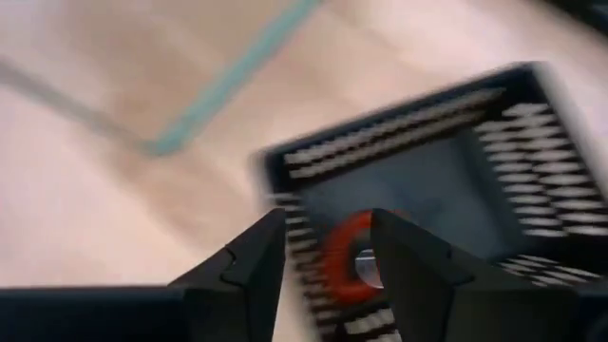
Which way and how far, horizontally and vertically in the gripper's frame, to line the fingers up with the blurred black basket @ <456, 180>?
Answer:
Move 3.5 inches to the right and 0.8 inches down.
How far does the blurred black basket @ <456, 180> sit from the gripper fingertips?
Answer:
Around 4.9 inches, I'd say.
